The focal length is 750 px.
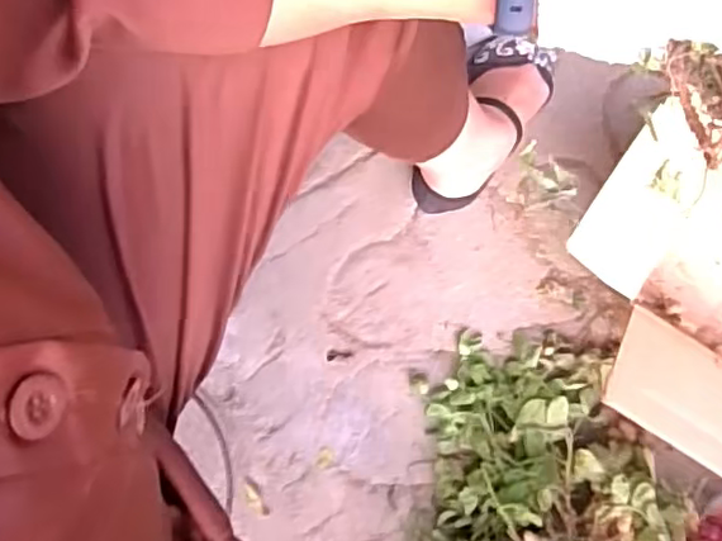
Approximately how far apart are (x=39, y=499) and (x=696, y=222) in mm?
731

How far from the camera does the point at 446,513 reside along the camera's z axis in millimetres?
828

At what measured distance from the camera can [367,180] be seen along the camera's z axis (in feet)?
2.682

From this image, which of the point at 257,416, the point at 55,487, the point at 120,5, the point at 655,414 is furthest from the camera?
the point at 257,416

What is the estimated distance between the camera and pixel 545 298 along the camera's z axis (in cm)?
81.2

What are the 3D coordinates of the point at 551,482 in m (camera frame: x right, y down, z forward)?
(0.189, 0.204, 0.739)

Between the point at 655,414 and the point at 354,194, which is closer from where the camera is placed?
the point at 655,414

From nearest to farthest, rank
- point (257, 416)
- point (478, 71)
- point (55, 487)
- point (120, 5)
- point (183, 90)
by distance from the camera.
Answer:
point (55, 487)
point (120, 5)
point (183, 90)
point (478, 71)
point (257, 416)

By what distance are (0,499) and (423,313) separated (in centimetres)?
62.3

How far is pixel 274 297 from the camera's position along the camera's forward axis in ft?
2.729

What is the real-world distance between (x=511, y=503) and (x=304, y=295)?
0.297 m

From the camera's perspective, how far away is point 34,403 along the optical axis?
0.234 metres

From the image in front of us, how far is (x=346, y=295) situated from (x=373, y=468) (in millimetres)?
184

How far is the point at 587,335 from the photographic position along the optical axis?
2.656ft

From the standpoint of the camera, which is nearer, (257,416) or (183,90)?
(183,90)

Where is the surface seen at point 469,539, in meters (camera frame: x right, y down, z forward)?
(0.118, 0.275, 0.811)

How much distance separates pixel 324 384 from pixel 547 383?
0.774 ft

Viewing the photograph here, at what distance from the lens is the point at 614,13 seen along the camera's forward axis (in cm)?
31.5

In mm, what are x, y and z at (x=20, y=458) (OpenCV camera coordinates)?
(-87, 48, 229)

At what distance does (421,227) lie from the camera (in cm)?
82.3

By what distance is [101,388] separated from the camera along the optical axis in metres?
0.256

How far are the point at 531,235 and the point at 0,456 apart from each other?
2.155 feet

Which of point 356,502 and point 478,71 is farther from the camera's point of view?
point 356,502
